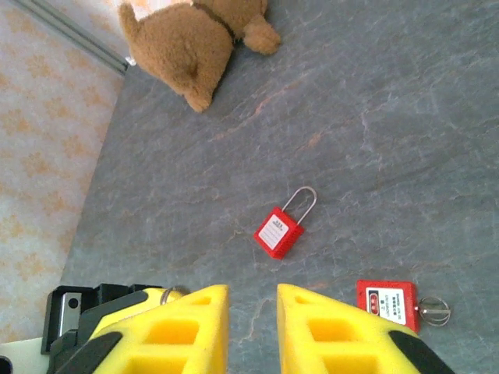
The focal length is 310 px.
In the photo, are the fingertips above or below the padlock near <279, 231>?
below
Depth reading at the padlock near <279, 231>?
33.3 centimeters
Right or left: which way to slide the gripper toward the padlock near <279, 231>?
right
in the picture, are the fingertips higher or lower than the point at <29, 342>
higher
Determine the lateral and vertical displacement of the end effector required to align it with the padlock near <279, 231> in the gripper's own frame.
right by 2.9 centimeters, down by 12.0 centimeters
